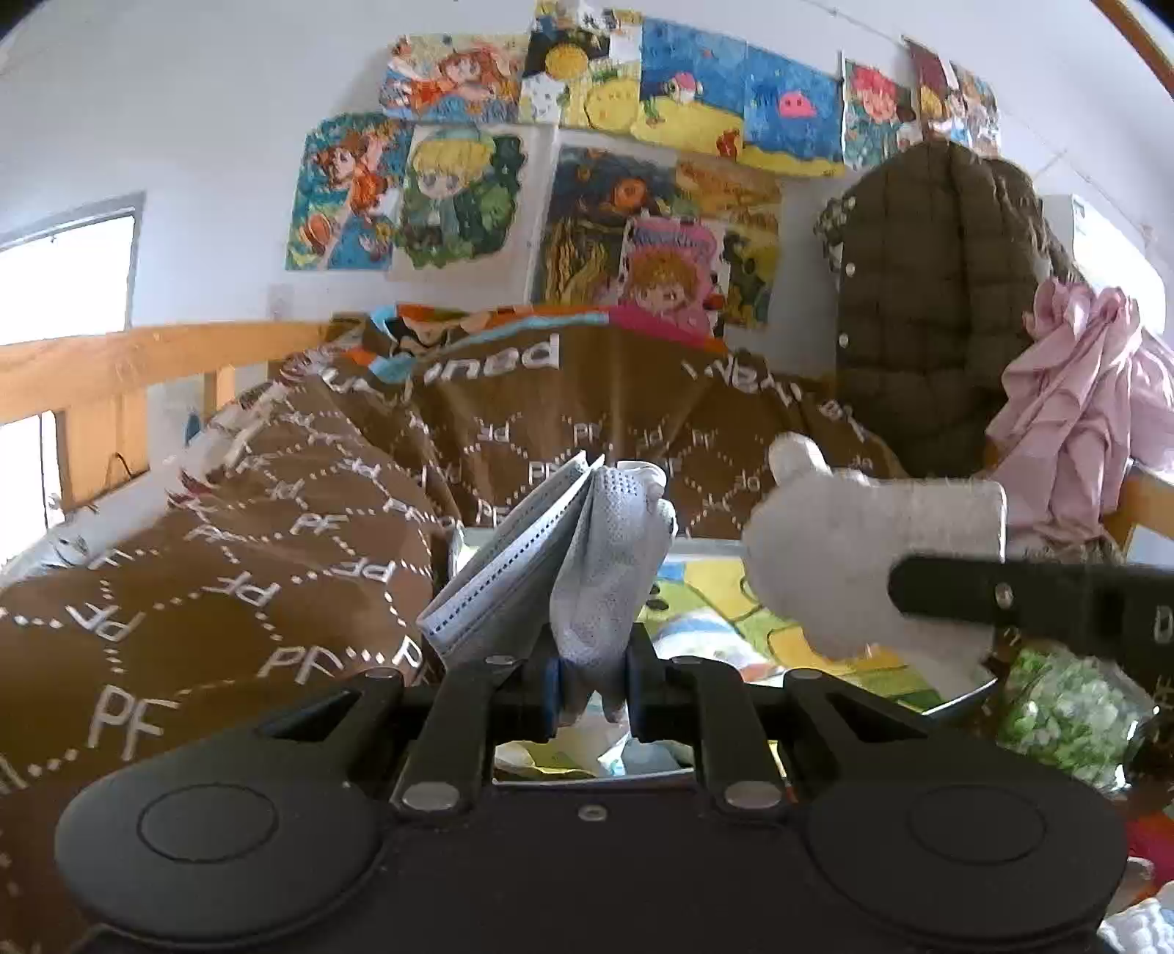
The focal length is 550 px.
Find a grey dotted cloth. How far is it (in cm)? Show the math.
Position in the image: (617, 558)
Edge pixels: (555, 580), (642, 604)
Size in the image = sqrt((642 - 555)^2 + (604 - 580)^2) = 90 px
Actual size: about 2.4 cm
Depth = focal length * actual size / size in the image = 550 * 2.4 / 90 = 14.7 cm
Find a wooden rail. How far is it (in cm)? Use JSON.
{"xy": [133, 360], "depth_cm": 34.4}
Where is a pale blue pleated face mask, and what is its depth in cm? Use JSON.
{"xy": [507, 580], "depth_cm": 14.9}
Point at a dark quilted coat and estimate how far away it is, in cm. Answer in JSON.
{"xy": [940, 294], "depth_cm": 75.7}
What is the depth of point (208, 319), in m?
0.998
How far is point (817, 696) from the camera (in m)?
0.085
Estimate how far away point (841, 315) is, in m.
0.917
